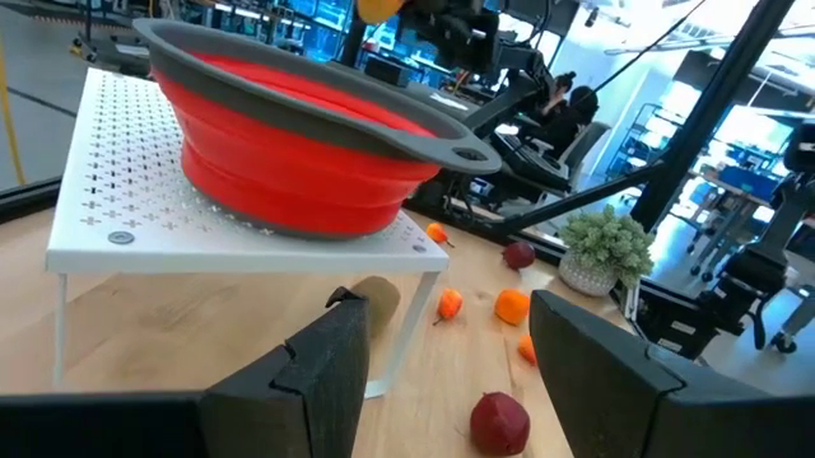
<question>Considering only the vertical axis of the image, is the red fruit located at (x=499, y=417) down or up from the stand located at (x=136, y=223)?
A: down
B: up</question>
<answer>A: down</answer>
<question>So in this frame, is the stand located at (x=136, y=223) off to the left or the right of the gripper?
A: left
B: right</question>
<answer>A: left</answer>
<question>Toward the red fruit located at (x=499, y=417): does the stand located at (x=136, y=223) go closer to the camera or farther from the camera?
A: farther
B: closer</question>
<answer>A: farther</answer>
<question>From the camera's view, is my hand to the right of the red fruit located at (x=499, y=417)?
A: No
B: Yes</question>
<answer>A: No</answer>
